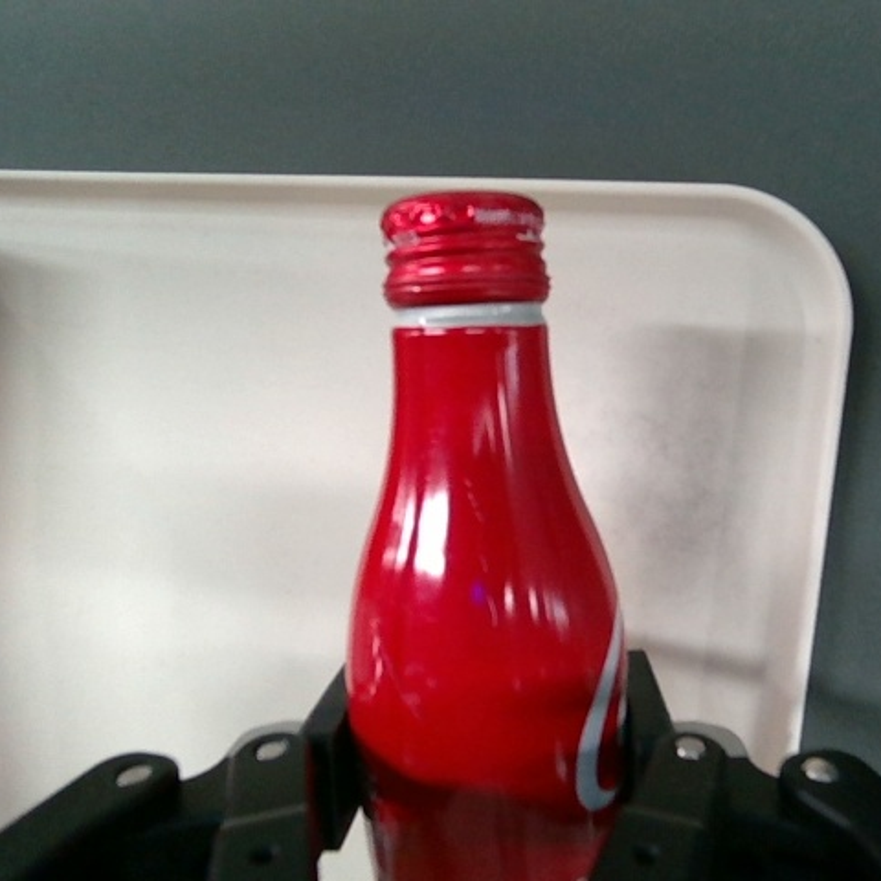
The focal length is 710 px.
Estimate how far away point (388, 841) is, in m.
0.12
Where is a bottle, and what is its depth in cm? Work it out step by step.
Pixel: (487, 632)
Opposite edges: (369, 535), (597, 535)
Apparent size = 597 − 369 = 228 px
Actual size ≈ 3.9 cm
Distance from the camera = focal length × actual size / apparent size = 710 × 3.9 / 228 = 12.1 cm
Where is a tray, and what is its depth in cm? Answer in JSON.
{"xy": [173, 334], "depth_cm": 23.5}
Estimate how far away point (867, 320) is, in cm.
18.6
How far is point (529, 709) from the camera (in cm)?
11.4
